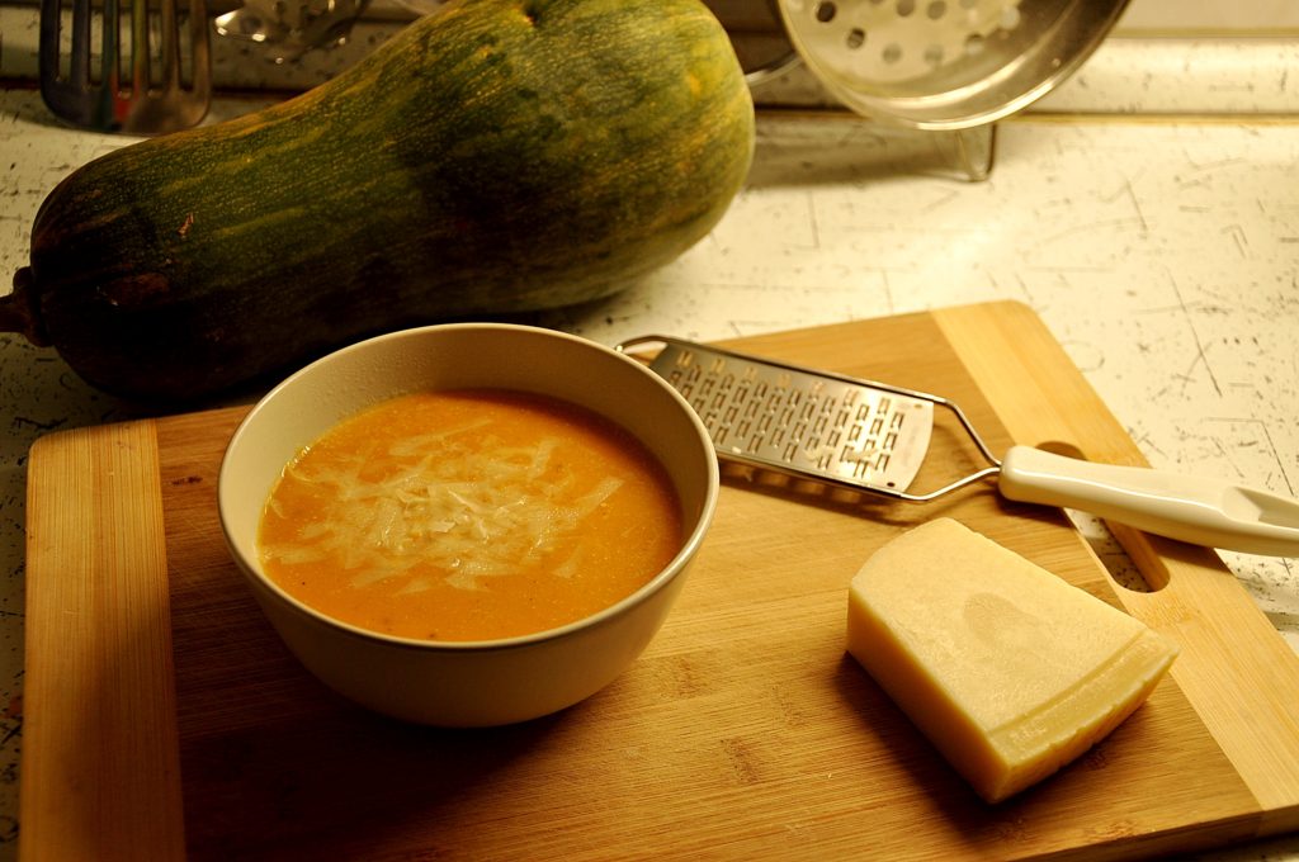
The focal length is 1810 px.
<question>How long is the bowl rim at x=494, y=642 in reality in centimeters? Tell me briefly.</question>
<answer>It's about 12.9 centimeters long.</answer>
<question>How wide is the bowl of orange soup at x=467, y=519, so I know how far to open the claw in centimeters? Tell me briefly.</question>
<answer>About 14.2 centimeters.</answer>
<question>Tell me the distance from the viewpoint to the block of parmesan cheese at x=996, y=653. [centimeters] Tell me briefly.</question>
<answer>Estimated at 50.6 centimeters.</answer>
